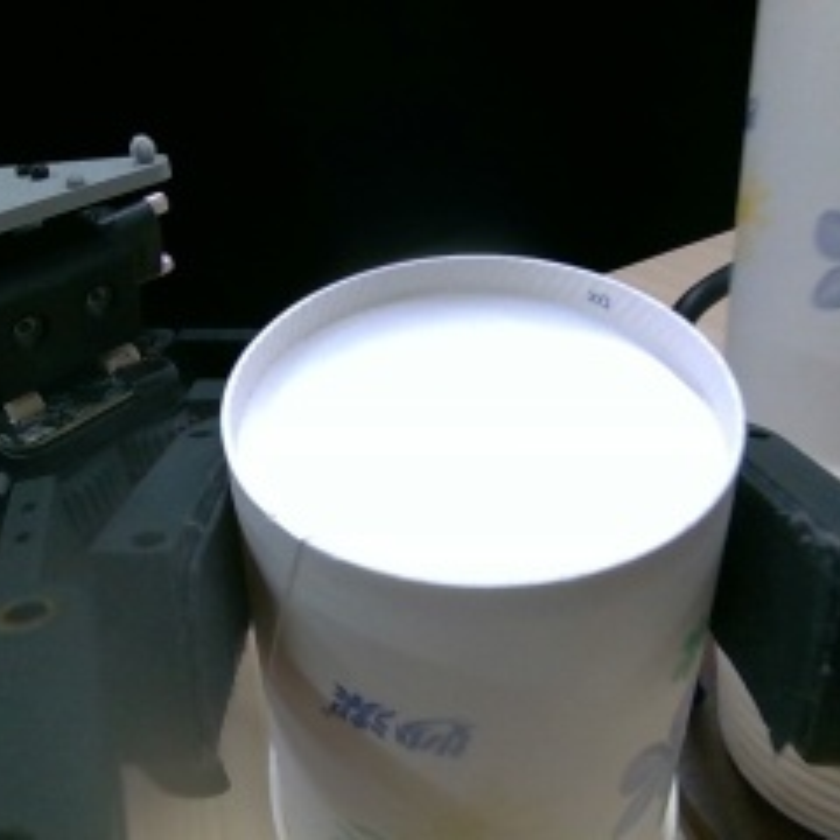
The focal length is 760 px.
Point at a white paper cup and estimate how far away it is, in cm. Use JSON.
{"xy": [484, 418], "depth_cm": 8.4}
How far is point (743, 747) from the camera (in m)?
0.188
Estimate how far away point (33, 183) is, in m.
0.174
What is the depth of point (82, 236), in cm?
18.6
